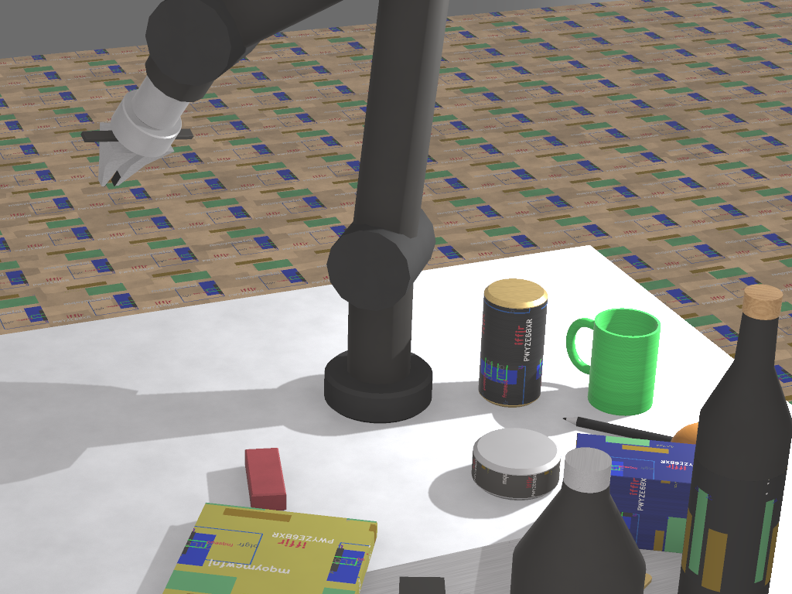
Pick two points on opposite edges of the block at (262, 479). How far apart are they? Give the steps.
Physical size ≈ 3.3 cm
Endpoints: (248, 482), (282, 477)
Apparent size = √((282 − 248)² + (482 − 477)²) = 34 px
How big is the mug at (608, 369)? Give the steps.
Physical size ≈ 11.1 cm
Endpoints: (604, 412), (616, 308)
Apparent size = √((616 − 604)² + (412 − 308)²) = 105 px
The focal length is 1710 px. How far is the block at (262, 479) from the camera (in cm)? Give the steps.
Depth = focal length × physical size ÷ apparent size = 1710 × 3.3 ÷ 34 = 166.0 cm
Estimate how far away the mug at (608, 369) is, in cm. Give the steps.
Depth = focal length × physical size ÷ apparent size = 1710 × 11.1 ÷ 105 = 180.8 cm
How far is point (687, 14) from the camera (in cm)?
640.6
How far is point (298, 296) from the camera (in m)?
2.02
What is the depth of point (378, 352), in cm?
173.9
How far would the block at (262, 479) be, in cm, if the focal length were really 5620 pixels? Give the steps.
Depth = focal length × physical size ÷ apparent size = 5620 × 3.3 ÷ 34 = 545.5 cm
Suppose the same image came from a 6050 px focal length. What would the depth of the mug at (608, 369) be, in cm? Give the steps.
Depth = focal length × physical size ÷ apparent size = 6050 × 11.1 ÷ 105 = 639.6 cm
